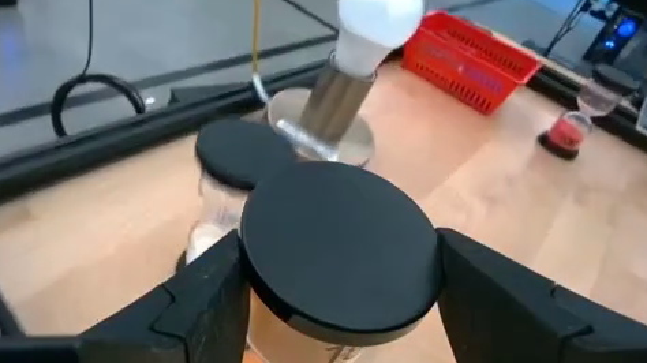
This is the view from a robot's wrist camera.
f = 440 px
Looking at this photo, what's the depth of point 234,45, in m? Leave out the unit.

2.19

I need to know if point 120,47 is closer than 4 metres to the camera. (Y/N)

Y.

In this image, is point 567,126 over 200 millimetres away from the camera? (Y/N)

Y.

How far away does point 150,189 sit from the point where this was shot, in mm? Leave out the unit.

292

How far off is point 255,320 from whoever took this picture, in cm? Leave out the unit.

10

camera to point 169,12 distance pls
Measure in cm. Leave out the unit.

223

